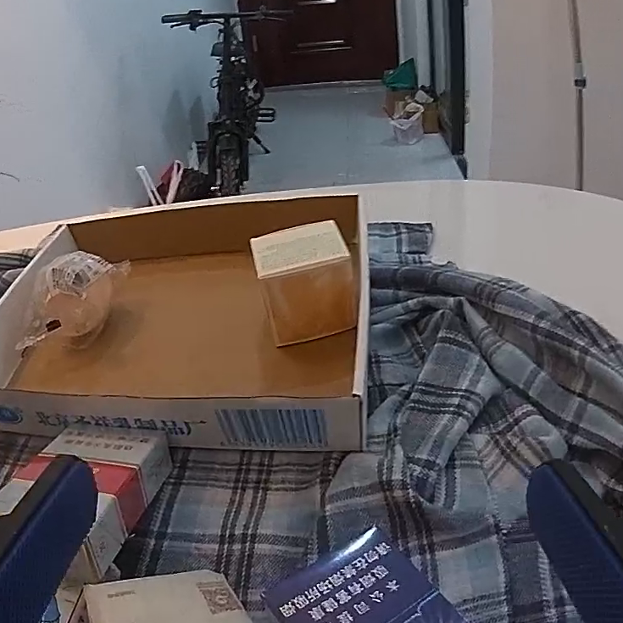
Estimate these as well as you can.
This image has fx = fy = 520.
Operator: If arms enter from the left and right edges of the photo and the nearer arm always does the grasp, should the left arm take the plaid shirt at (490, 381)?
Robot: no
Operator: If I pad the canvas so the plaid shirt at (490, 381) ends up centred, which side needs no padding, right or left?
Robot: left
